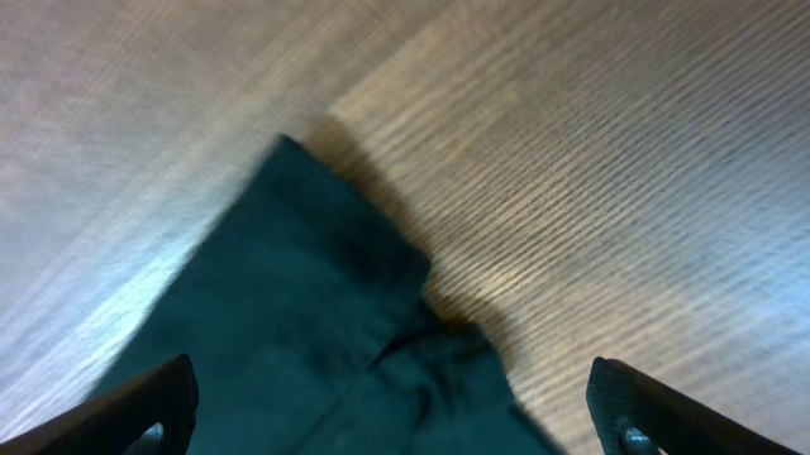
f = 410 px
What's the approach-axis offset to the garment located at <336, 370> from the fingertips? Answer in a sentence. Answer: Only counting the approach direction, the garment located at <336, 370> is forward of the fingertip plane by 2 in.
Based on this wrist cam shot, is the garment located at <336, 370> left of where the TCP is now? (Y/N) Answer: Y
